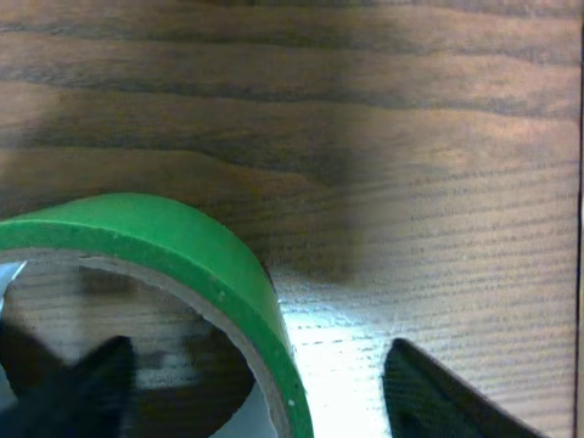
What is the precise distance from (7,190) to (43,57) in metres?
0.039

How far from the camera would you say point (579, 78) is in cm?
13.8

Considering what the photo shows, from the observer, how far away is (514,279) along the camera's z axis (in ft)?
0.456

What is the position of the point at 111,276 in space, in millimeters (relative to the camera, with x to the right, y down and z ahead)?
(-54, 17, 114)

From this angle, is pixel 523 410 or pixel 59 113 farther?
pixel 523 410

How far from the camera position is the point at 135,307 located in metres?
0.116

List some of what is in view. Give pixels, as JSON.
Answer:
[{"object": "green tape roll", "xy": [169, 231]}]

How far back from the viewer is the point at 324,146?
0.404 ft

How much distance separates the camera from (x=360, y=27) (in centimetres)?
12.3

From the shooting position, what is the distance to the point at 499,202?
0.136 meters

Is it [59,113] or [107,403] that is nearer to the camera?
[107,403]

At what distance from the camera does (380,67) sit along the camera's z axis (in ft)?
0.409

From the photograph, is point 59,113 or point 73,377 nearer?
point 73,377

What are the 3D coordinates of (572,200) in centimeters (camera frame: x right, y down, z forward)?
(9.4, -0.6, 14.1)

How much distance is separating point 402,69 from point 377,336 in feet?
0.279

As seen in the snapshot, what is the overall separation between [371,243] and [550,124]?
7.2cm

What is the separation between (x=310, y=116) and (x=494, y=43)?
0.065m

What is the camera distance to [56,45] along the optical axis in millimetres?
106
